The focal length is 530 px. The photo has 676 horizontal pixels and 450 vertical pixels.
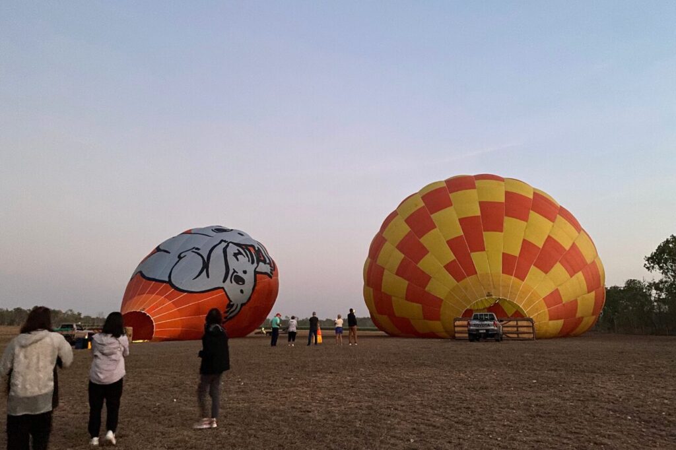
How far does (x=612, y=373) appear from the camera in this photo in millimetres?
10344

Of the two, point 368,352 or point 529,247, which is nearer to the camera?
point 368,352

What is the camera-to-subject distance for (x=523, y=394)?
26.4 feet

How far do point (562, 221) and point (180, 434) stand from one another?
18.3 meters

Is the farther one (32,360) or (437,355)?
(437,355)

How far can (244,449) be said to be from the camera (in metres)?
5.34

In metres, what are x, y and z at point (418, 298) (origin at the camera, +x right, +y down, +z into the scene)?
(3.02, 2.75, 19.62)

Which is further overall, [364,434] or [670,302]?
[670,302]

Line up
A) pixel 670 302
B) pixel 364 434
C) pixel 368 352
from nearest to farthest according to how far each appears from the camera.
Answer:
pixel 364 434
pixel 368 352
pixel 670 302

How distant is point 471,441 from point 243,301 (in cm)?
1761

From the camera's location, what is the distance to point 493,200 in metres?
20.1

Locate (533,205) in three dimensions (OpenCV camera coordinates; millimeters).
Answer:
(7666, -763, 20562)

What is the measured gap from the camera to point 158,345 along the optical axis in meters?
19.8

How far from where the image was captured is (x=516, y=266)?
18.4 m

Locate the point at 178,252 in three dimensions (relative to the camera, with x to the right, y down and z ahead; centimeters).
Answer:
(-659, 113, 2169)

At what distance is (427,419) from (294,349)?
1236 cm

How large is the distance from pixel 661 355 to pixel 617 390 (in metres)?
7.17

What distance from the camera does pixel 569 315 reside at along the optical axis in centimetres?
1973

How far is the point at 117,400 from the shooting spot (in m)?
5.73

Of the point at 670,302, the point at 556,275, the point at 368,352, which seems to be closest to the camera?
the point at 368,352

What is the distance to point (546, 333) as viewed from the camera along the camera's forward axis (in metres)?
19.5

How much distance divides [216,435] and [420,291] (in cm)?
1424

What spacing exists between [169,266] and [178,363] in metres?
8.42
